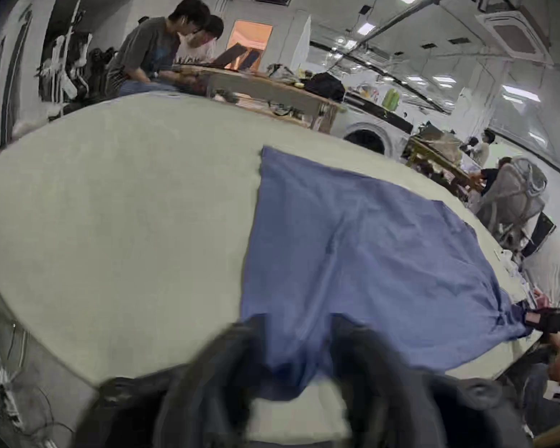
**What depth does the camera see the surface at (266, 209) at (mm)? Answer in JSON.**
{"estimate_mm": 280}

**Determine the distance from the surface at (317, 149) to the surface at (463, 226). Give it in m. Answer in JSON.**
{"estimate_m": 0.517}

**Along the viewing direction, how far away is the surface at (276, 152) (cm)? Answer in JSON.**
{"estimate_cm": 44.1}

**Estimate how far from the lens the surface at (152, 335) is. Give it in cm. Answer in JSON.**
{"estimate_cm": 12.5}

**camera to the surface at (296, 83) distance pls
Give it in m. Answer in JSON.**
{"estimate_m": 1.129}

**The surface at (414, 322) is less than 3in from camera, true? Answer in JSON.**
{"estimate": false}

